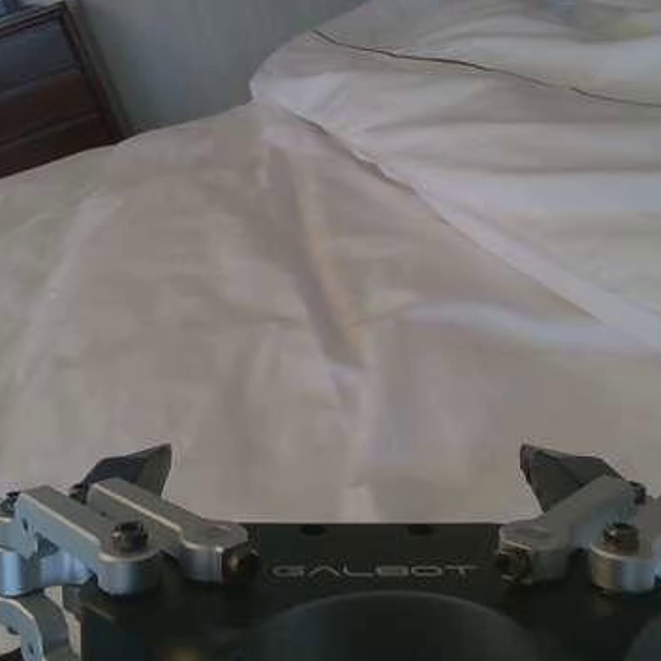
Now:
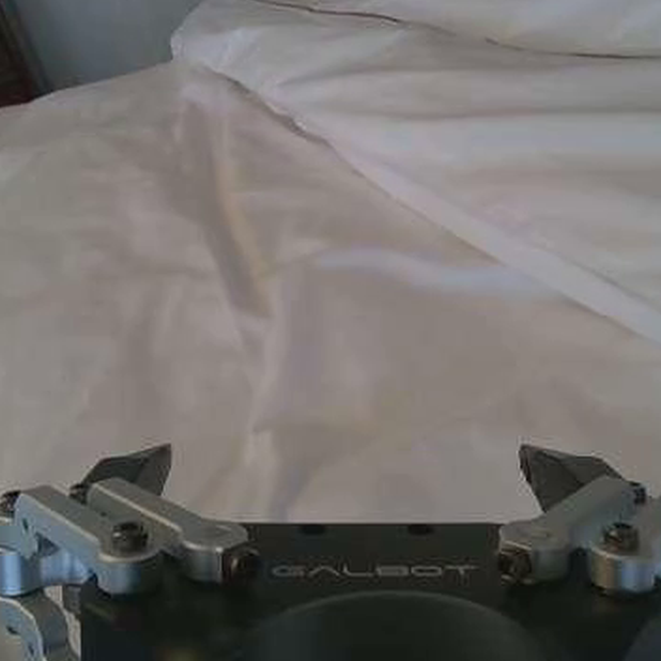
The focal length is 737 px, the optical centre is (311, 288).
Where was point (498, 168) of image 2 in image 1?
[593, 223]
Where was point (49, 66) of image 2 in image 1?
[132, 109]
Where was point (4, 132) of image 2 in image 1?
[95, 175]
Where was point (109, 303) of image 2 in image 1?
[205, 350]
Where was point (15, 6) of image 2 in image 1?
[99, 49]
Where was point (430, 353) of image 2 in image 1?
[528, 411]
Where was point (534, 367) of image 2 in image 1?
[636, 428]
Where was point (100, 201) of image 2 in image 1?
[191, 247]
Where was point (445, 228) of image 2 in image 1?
[537, 280]
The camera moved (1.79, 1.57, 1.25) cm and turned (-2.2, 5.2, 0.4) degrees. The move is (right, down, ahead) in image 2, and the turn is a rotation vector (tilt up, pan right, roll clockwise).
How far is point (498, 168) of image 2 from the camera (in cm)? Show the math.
In image 1: (593, 223)
Lens distortion: small
Without the rotation = (593, 223) rotated by (2.2, -5.2, -0.4) degrees = (519, 195)
Parallax in y = 195 − 168 = 27 px
Pixels from centre = 195 − 288 = -93 px
Depth = (focal length × move down − pixels from centre × move ahead) / parallax = (737 × 1.57 − (-93) × 1.25) / 27 = (1157.09 − (-116.25)) / 27 = 1273.34 / 27 = 47.2 cm
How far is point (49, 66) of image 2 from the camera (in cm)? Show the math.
In image 1: (132, 109)
Lens distortion: small
Without the rotation = (132, 109) rotated by (2.2, -5.2, -0.4) degrees = (56, 75)
Parallax in y = 75 − 66 = 9 px, too small to triangulate
Depth ≈ 313.6 cm
